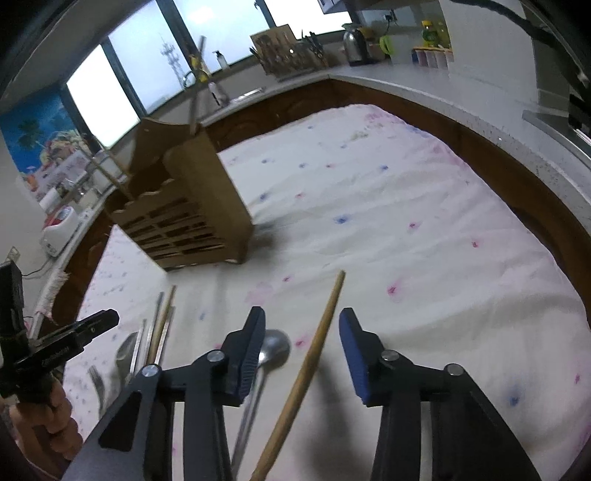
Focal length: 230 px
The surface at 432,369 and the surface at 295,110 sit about 1318 millimeters from each other.
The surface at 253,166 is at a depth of 394 millimeters.
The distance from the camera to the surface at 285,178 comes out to 324 millimeters.
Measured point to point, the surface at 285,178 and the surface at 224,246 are 153 millimeters apart.
